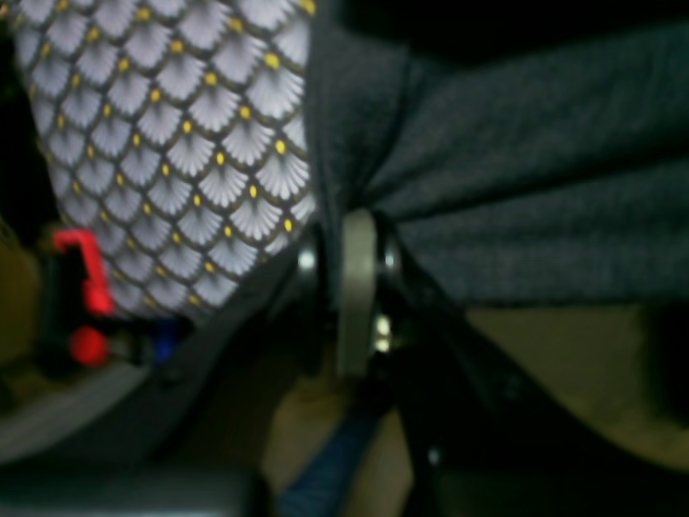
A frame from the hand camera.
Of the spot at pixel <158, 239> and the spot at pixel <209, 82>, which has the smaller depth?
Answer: the spot at pixel <209, 82>
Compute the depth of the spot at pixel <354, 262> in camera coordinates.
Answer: approximately 9.6 centimetres
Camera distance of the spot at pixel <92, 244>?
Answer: approximately 26.4 centimetres
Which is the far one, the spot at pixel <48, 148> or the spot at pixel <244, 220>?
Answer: the spot at pixel <48, 148>
